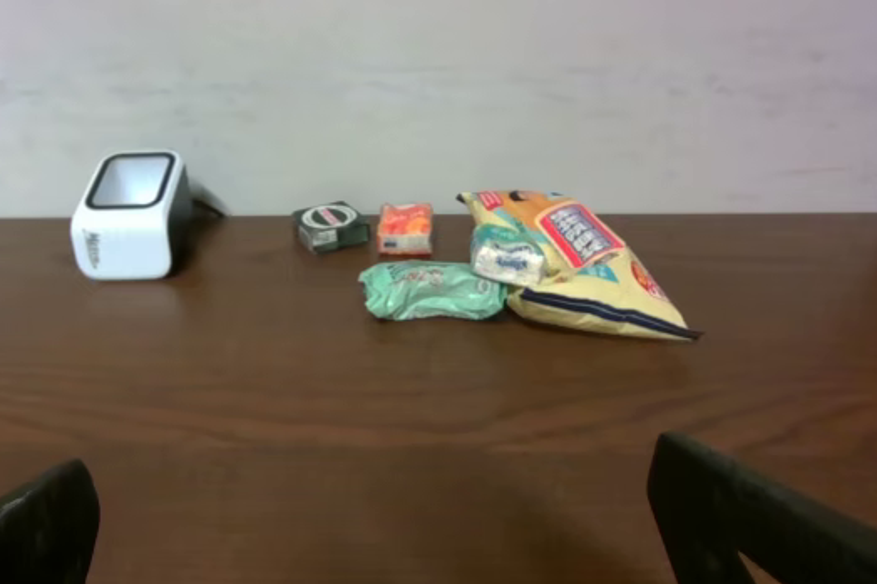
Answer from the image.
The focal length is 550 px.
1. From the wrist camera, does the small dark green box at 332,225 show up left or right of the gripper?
left
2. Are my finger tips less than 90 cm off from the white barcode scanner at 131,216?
Yes.
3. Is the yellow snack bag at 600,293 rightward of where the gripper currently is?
Yes.
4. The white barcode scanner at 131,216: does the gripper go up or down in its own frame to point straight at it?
down
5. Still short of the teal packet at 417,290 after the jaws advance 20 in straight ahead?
No.
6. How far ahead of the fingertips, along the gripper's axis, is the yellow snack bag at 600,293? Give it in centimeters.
27.4
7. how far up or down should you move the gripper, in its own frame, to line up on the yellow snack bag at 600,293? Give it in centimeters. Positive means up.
-8.2
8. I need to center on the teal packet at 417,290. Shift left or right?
right
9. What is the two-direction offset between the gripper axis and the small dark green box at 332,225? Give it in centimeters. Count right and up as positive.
[-2.8, -8.0]
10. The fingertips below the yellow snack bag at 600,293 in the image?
Yes.
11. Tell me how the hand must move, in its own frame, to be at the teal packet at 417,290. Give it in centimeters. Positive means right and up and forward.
[4.3, -9.5, 30.8]
